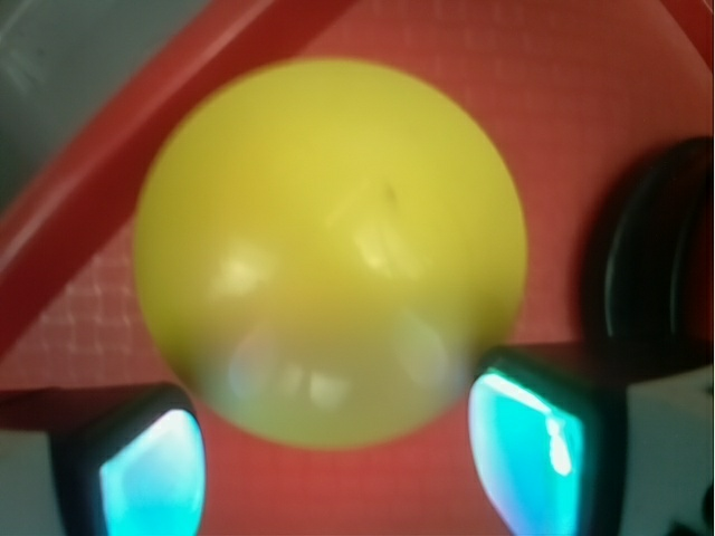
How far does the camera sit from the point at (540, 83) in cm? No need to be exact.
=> The camera is 10 centimetres from the point at (540, 83).
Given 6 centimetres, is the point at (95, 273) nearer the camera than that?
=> no
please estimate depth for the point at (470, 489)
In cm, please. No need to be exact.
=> I'd estimate 10 centimetres.
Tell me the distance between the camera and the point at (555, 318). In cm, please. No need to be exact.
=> Its depth is about 10 centimetres.
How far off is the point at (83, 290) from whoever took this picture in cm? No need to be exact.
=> Roughly 9 centimetres from the viewpoint.
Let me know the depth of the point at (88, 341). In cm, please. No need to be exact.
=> It's about 9 centimetres away.
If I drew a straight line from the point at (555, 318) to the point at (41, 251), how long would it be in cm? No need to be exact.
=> 13 centimetres or so.
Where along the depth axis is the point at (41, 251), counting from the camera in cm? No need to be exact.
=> Its depth is about 8 centimetres.
